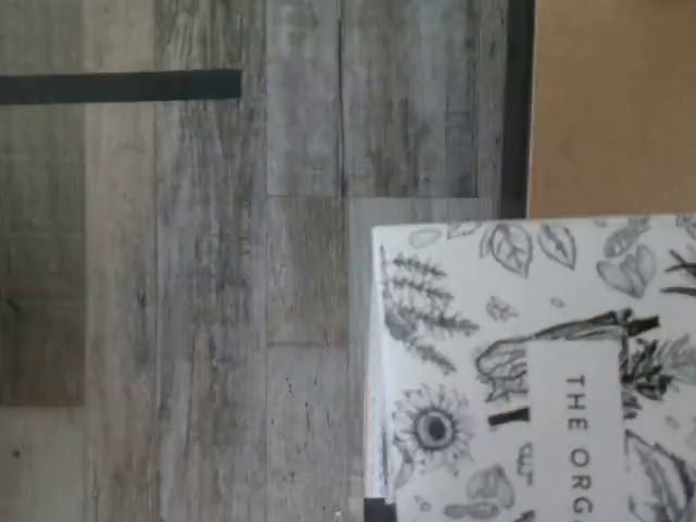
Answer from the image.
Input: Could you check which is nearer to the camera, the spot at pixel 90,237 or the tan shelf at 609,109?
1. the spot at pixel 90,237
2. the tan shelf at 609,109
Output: 2
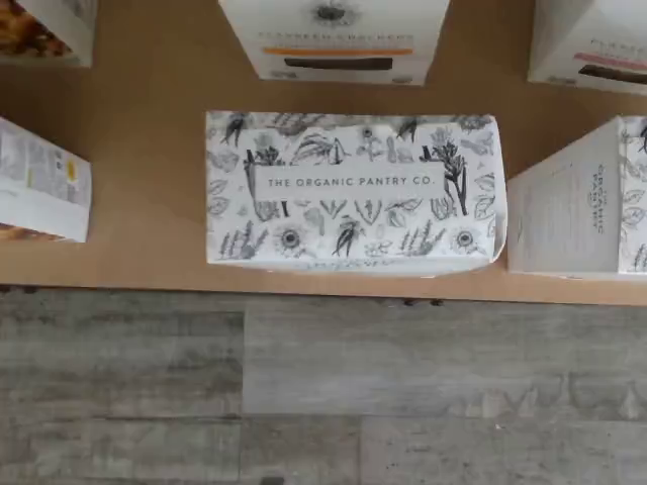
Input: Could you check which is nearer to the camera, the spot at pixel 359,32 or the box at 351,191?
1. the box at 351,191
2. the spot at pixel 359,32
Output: 1
